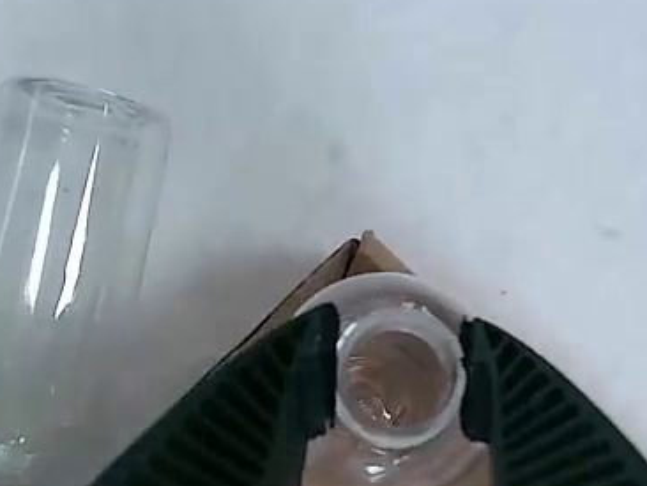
Is the surface at x=122, y=161 nearer than 60 centimetres to the camera or not?
=> Yes.
Is the surface at x=584, y=135 or is the surface at x=172, y=456 the farther one from the camera?
=> The surface at x=584, y=135.
Give an estimate of the distance between the surface at x=172, y=456 and the surface at x=584, y=135. (Unit: cm)
=> ~19.3 centimetres.
Please tell me the depth of the surface at x=586, y=458 as seen from the camera. (Unit: cm)
=> ~9.8 centimetres.
